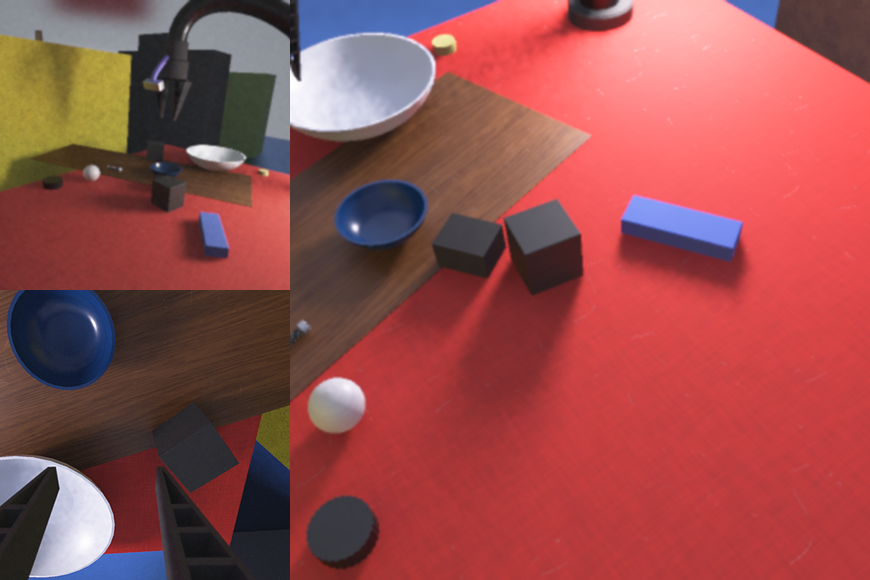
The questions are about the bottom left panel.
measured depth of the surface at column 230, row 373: 10 in
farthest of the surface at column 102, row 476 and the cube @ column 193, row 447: the surface at column 102, row 476
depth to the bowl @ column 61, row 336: 9 in
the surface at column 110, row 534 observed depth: 11 in
